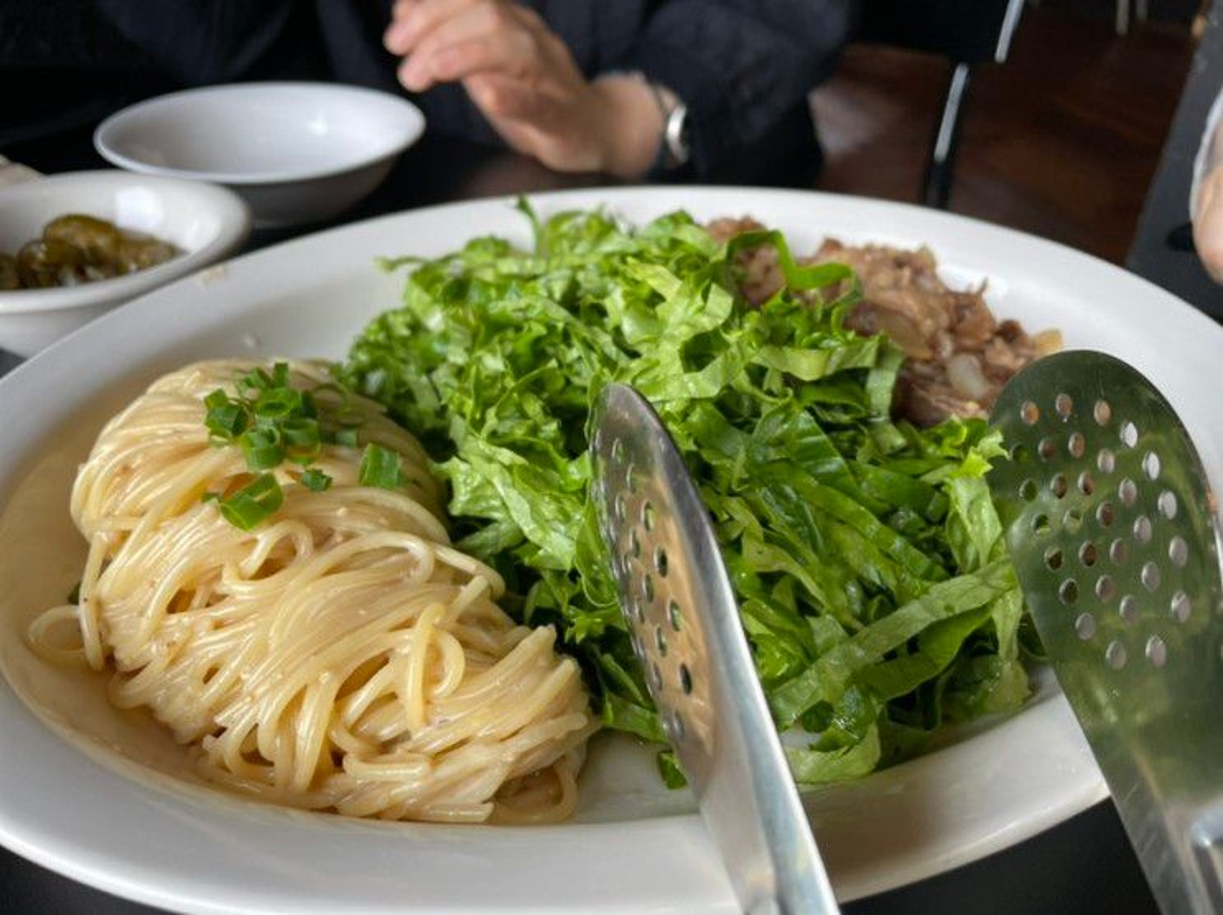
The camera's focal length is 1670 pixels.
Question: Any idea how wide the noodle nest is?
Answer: 3.6 inches.

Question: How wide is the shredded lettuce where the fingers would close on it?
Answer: 4.5 inches.

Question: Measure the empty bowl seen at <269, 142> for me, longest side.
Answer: 4.9 inches.

